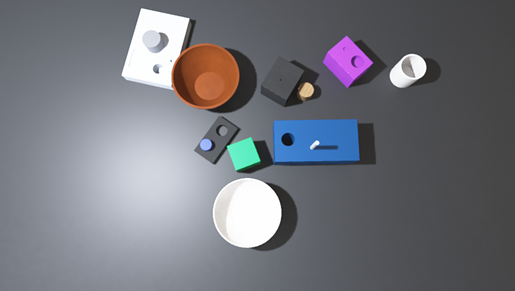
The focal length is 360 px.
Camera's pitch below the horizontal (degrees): 81
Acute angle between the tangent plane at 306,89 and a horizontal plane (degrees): 0
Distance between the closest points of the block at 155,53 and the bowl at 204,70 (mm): 18
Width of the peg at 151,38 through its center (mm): 43
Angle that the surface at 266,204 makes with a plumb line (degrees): 47
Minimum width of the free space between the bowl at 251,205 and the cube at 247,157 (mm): 22
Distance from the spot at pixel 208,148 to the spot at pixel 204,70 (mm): 200
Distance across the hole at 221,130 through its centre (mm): 27
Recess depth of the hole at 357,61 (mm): 15
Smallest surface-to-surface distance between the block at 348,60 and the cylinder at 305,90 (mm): 72
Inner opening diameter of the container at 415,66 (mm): 54
